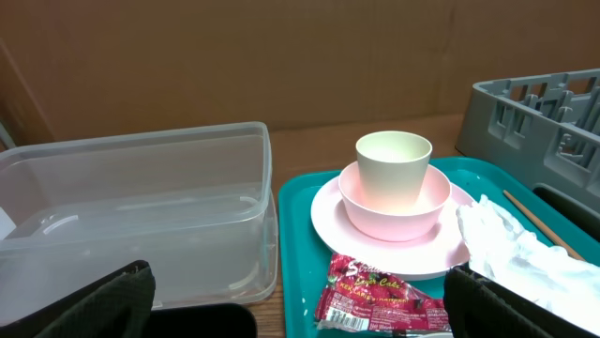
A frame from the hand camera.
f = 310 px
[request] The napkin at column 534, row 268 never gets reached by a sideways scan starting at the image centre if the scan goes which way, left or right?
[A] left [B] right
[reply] A
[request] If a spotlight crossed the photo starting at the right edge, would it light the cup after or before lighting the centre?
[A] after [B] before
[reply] B
